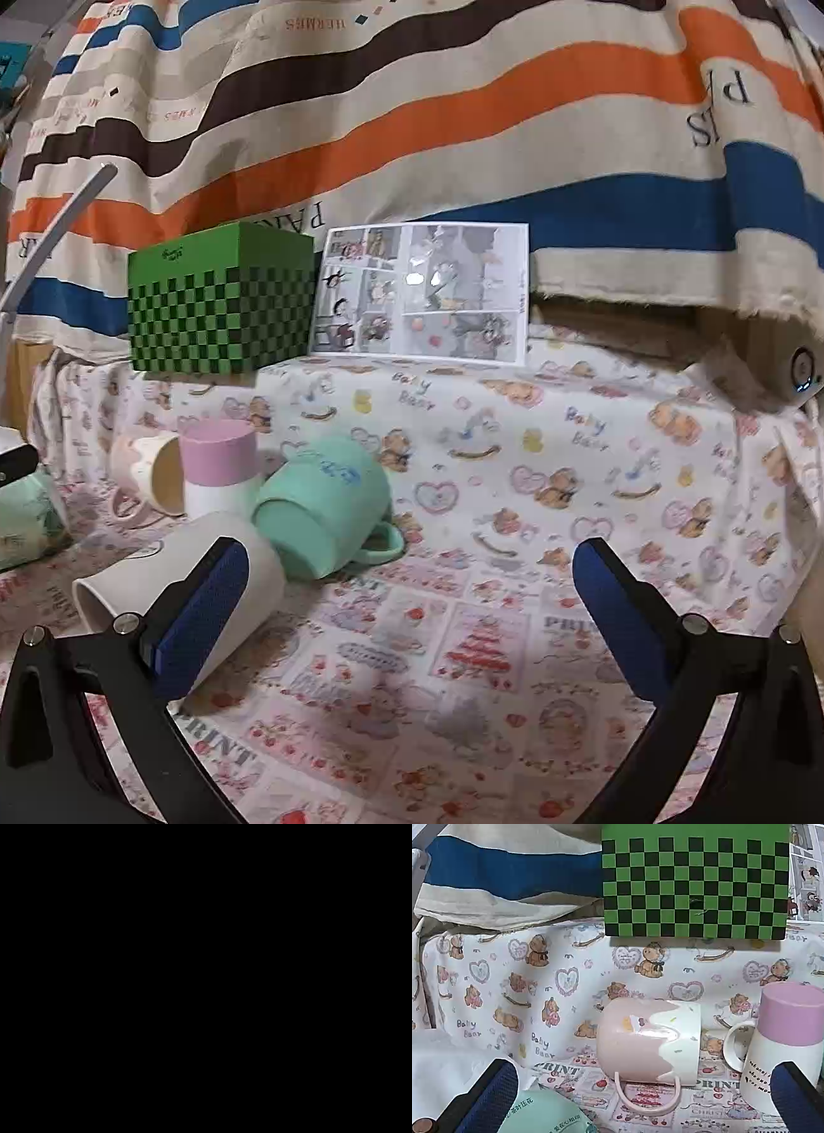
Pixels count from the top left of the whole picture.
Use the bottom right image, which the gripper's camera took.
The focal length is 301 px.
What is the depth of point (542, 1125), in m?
0.162
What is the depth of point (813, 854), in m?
0.350
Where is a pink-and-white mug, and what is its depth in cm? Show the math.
Pixel: (648, 1043)
Endpoints: (597, 1054), (698, 1060)
Size in pixels = √((698 − 597)² + (1060 − 1054)²) = 101 px
Actual size ≈ 8.9 cm
Depth = focal length × actual size / size in pixels = 301 × 8.9 / 101 = 26.5 cm
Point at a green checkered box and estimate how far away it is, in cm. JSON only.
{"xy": [694, 869], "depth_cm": 25.1}
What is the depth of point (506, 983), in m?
0.343
